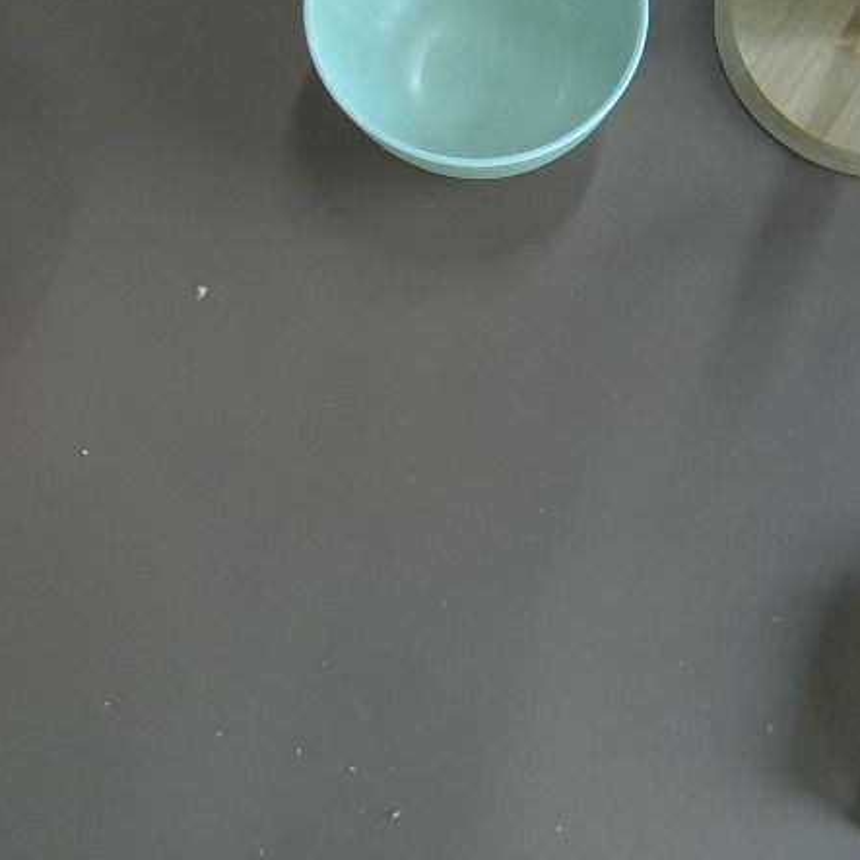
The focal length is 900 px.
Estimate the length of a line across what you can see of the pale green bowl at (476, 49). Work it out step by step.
Actual size ≈ 12.7 cm
Edge pixels: (311, 53), (641, 53)
Size in pixels = 641 - 311 = 330 px
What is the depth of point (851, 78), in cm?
39.8
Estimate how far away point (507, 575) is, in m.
0.370
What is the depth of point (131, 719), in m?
0.356
